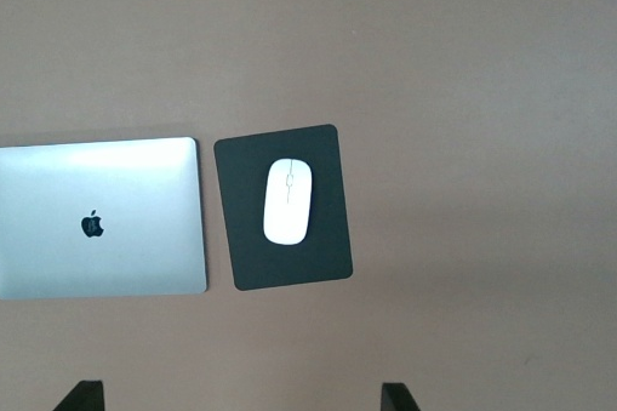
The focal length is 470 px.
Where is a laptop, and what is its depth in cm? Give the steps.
Pixel: (96, 218)
Edge pixels: (86, 144), (95, 296)
Size in pixels = √((95 − 86)² + (296 − 144)²) = 152 px
True size ≈ 21.0 cm
Distance = focal length × true size ÷ size in pixels = 470 × 21.0 ÷ 152 = 64.9 cm
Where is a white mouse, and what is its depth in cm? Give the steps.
Pixel: (287, 188)
Edge pixels: (284, 244), (291, 158)
Size in pixels = √((291 − 284)² + (244 − 158)²) = 86 px
True size ≈ 11.3 cm
Distance = focal length × true size ÷ size in pixels = 470 × 11.3 ÷ 86 = 61.8 cm
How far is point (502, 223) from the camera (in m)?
0.626
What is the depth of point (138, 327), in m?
0.668
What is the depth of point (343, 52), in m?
0.598
